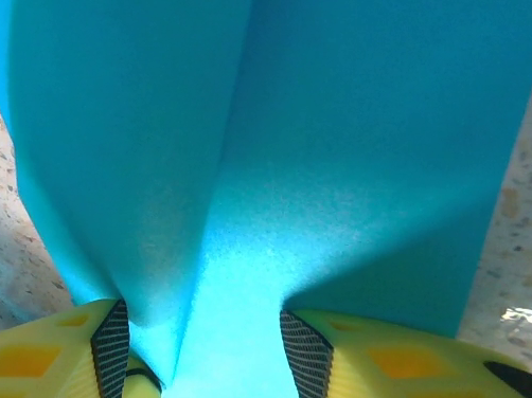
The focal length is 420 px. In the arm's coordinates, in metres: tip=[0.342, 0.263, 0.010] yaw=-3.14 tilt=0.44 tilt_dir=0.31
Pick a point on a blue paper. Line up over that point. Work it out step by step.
Blue paper: pixel (391, 52)
Going straight down, the gripper lands at: (220, 303)
Gap right in the picture: about 0.023 m
Gap up in the picture: about 0.063 m
Picture right, in the arm's axes = (cos(yaw), sin(yaw)) = (cos(-3.14), sin(-3.14)) = (-1.000, -0.002)
Picture up, in the arm's axes = (-sin(yaw), cos(yaw)) = (0.002, -1.000)
Move = gap right * picture right + gap up * picture up = 0.023 * (-1.000, -0.002) + 0.063 * (0.002, -1.000) = (-0.023, -0.063) m
Target = tip + move = (0.342, 0.263) + (-0.023, -0.063) = (0.319, 0.200) m
Length of the move = sqrt((-0.023)^2 + (-0.063)^2) = 0.067 m
Lined up already (within 0.02 m)? 0.067 >= 0.02, so no
